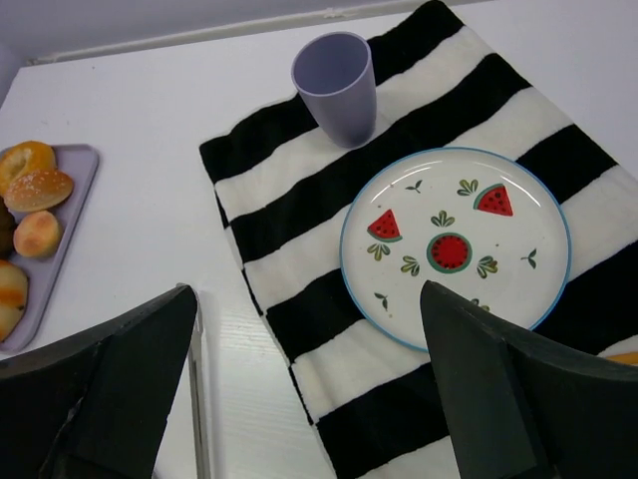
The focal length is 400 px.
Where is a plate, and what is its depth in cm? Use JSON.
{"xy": [460, 219], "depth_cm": 38.2}
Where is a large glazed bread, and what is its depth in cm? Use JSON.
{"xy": [14, 283], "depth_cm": 50.2}
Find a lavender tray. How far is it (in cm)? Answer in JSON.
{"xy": [78, 160], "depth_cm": 58.5}
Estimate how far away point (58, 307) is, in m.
0.493
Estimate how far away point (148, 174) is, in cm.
53.2
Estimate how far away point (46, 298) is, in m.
0.503
